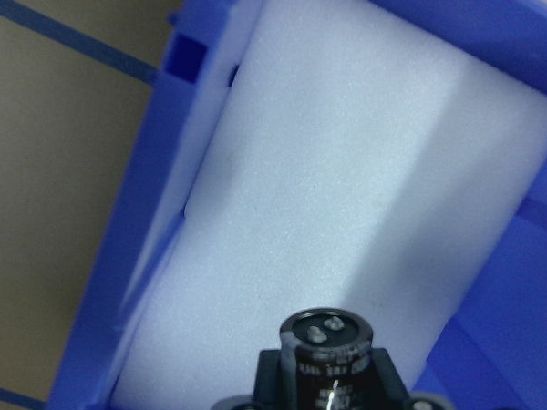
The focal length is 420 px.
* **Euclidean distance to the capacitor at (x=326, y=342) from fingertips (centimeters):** 3.8
